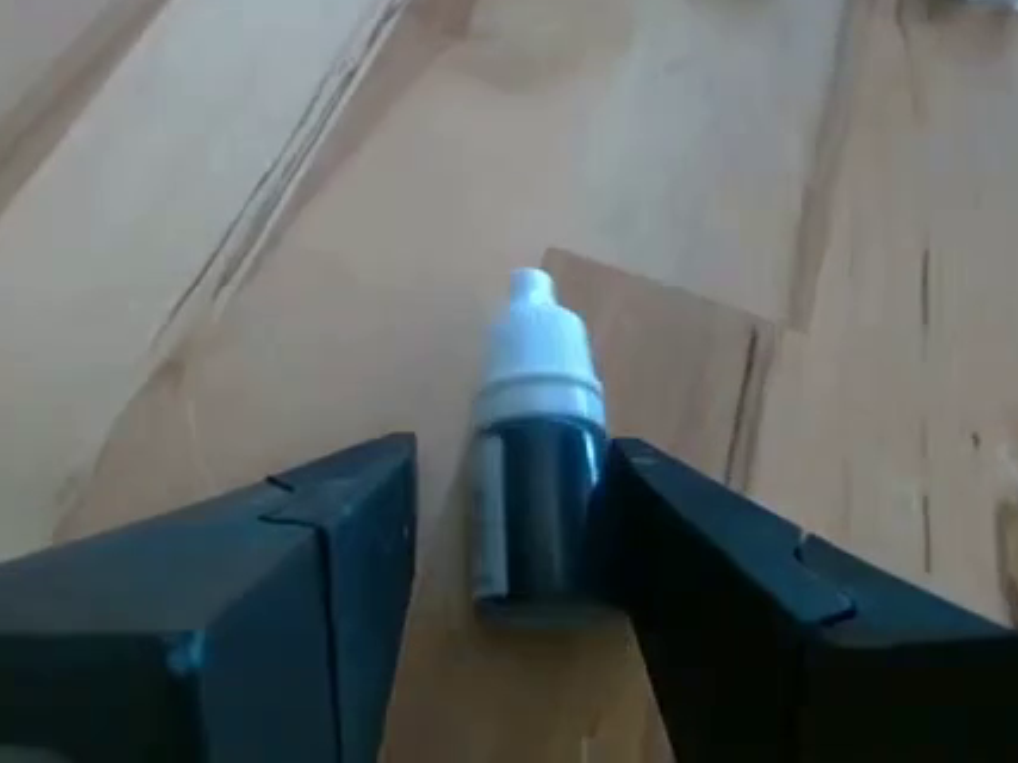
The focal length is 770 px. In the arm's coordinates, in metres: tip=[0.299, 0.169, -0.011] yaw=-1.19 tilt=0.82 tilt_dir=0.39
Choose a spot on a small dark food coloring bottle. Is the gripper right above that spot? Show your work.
Small dark food coloring bottle: at (532, 473)
Where the gripper would land: (524, 464)
Error right in the picture ≈ -0.001 m
Error up in the picture ≈ -0.004 m
Picture right, in the arm's axes = (cos(yaw), sin(yaw)) = (cos(-1.19), sin(-1.19)) = (0.372, -0.928)
Picture up, in the arm's axes = (-sin(yaw), cos(yaw)) = (0.928, 0.372)
Move = error right · picture right + error up · picture up = -0.001 · (0.372, -0.928) + (-0.004) · (0.928, 0.372) = (-0.004, -0.001) m
Target = tip + move = (0.299, 0.169) + (-0.004, -0.001) = (0.295, 0.168) m
Distance to move = √((-0.004)² + (-0.001)²) = 0.004 m
Lined up (within 0.02 m)? 0.004 < 0.02, so yes
